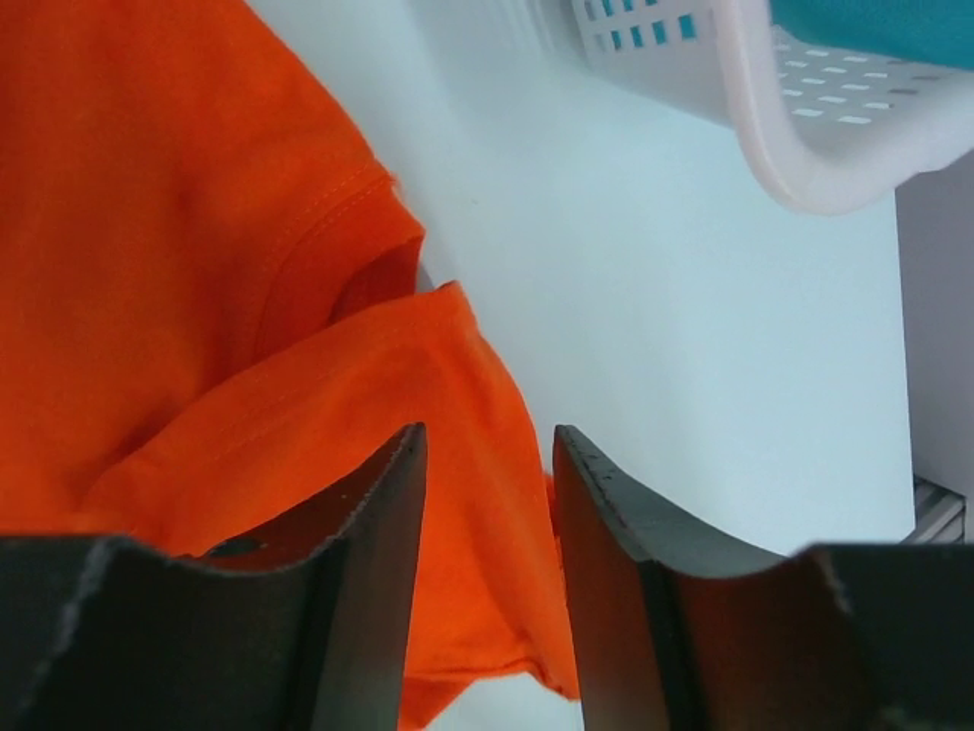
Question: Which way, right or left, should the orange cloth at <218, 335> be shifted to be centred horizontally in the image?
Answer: right

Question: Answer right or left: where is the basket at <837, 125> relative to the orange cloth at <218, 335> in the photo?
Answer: right

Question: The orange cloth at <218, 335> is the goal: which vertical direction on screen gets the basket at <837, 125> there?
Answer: down

